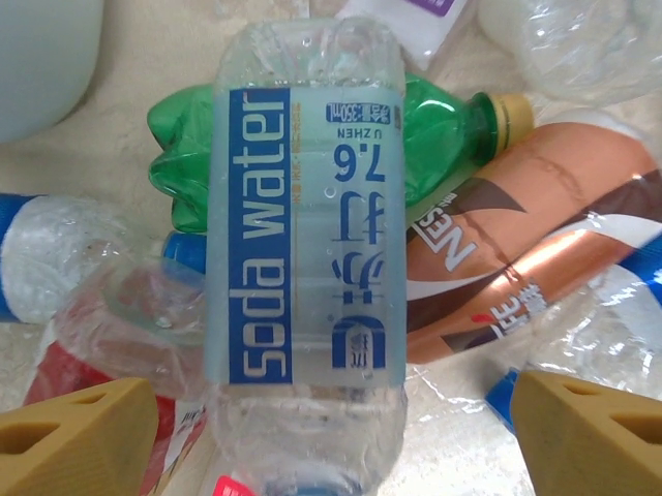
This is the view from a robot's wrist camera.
Operator: Please compute the straight-line distance between the green bottle at pixel (445, 134) and pixel (99, 16).
Robot: The actual distance between the green bottle at pixel (445, 134) and pixel (99, 16) is close to 7.2 inches.
Operator: Estimate, in the real 3D scene, the distance from pixel (256, 245) to pixel (303, 326).
Robot: The real-world distance between pixel (256, 245) and pixel (303, 326) is approximately 0.9 inches.
Operator: Answer this for the image: pixel (99, 16) closer to the camera than the green bottle at pixel (445, 134)?
Robot: No.
Operator: Range to pixel (256, 245)?
Robot: The depth of pixel (256, 245) is 4.0 inches.
